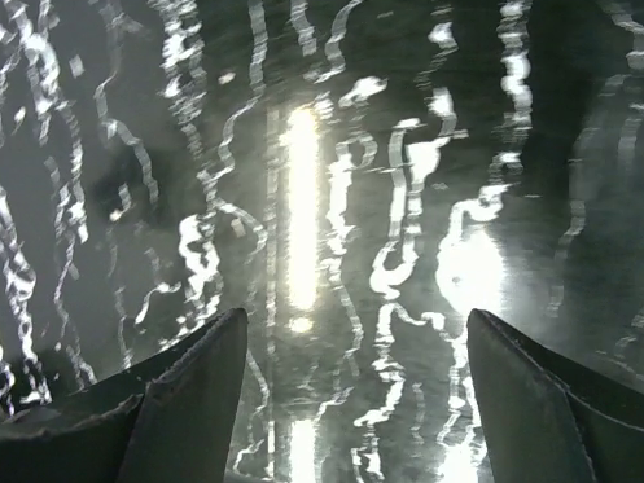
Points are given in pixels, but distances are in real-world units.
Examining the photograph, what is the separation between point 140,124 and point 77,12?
0.241ft

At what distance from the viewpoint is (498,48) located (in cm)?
24.8

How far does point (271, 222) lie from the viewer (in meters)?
0.32

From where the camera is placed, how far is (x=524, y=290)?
0.28 meters

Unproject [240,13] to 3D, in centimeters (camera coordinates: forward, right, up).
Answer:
(28.5, -4.4, 12.5)

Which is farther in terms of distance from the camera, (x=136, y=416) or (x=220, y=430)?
(x=220, y=430)

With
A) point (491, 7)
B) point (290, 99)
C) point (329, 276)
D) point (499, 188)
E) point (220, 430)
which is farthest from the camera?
point (329, 276)

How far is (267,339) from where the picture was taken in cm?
34.4

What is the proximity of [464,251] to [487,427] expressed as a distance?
170mm

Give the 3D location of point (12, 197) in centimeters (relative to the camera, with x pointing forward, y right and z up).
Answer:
(37.7, -22.0, 3.1)

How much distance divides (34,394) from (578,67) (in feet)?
1.52

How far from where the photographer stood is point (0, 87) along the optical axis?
0.35 m

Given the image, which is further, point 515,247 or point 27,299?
point 27,299

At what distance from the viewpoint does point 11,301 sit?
0.41 meters

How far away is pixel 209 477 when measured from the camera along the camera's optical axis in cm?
11.3

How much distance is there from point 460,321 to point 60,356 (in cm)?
31.4

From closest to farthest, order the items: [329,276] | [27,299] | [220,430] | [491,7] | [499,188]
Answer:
[220,430] → [491,7] → [499,188] → [329,276] → [27,299]

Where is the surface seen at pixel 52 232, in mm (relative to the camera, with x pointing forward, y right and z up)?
(375, -191, 6)

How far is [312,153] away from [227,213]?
2.74 inches

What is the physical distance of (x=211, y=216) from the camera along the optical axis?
12.95 inches

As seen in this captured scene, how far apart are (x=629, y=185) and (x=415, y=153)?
11.1 cm

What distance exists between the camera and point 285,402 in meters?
0.35

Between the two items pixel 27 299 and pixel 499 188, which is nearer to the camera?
pixel 499 188
